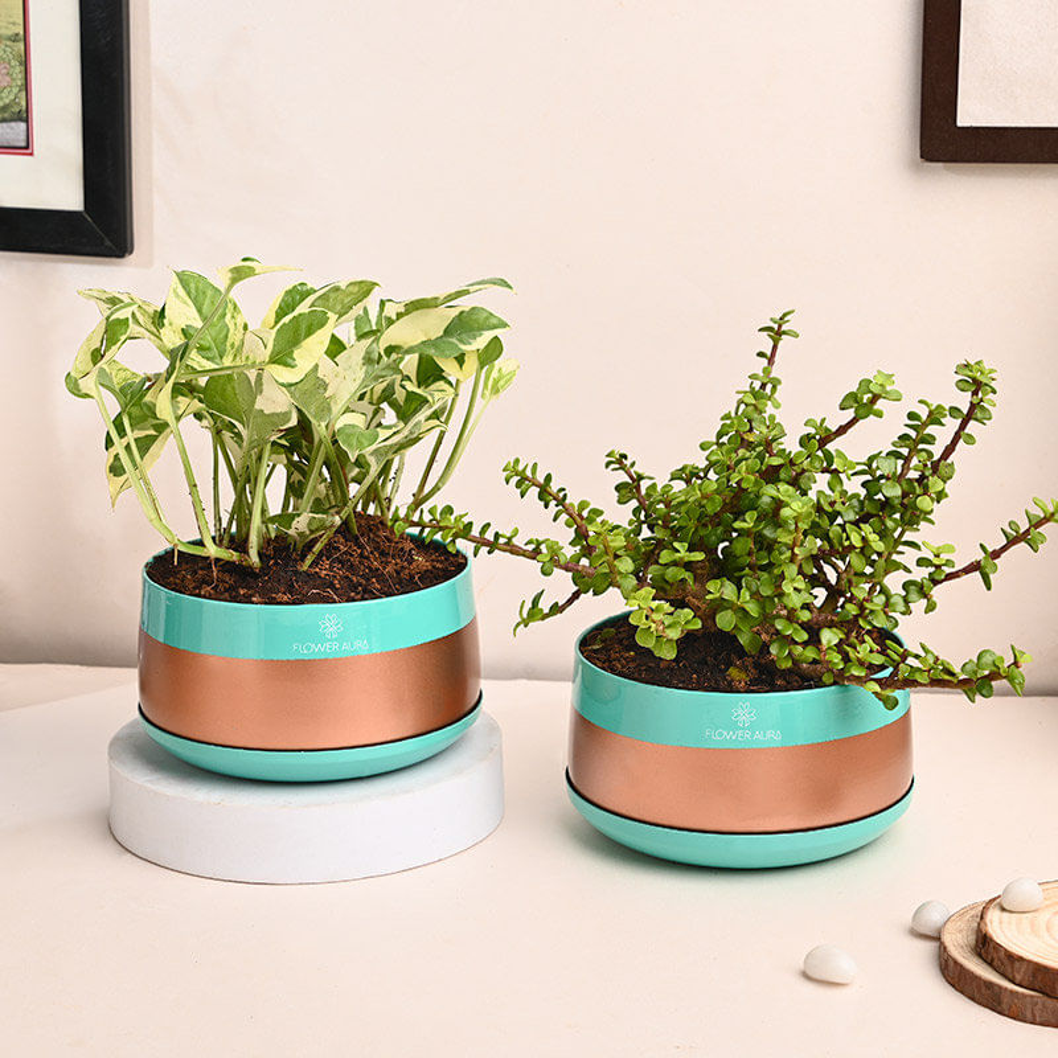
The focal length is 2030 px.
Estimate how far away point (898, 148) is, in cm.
116.1
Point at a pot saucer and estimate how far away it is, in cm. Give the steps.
Location: (738, 841)
Opposite edges: (574, 807), (878, 836)
Apparent size = sqrt((878 - 574)**2 + (836 - 807)**2) = 305 px
True size ~ 13.8 cm
Distance from the camera = focal length * true size / apparent size = 2030 * 13.8 / 305 = 91.8 cm
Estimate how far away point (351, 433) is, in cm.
90.3
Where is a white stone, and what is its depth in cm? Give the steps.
Location: (303, 812)
Opposite edges: (110, 817), (501, 810)
Apparent size = sqrt((501 - 110)**2 + (817 - 810)**2) = 391 px
True size ~ 18.2 cm
Distance from the camera = focal length * true size / apparent size = 2030 * 18.2 / 391 = 94.5 cm
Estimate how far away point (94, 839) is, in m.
0.98
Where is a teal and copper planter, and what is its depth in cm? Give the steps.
Location: (735, 769)
Opposite edges: (569, 758), (910, 782)
Apparent size = sqrt((910 - 569)**2 + (782 - 758)**2) = 342 px
True size ~ 15.4 cm
Distance from the camera = focal length * true size / apparent size = 2030 * 15.4 / 342 = 91.4 cm
